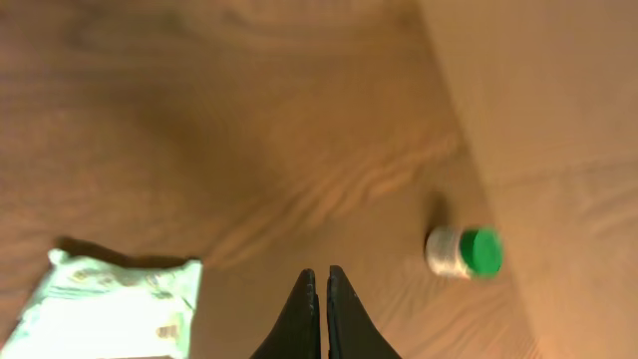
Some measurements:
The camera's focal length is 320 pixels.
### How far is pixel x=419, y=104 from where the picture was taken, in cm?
56.7 cm.

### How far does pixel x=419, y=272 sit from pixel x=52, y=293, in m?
0.437 m.

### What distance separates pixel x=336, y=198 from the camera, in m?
0.436 m.

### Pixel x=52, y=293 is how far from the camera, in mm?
264 mm.

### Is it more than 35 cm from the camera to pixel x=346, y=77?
Yes.

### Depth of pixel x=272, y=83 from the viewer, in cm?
42.1 cm.

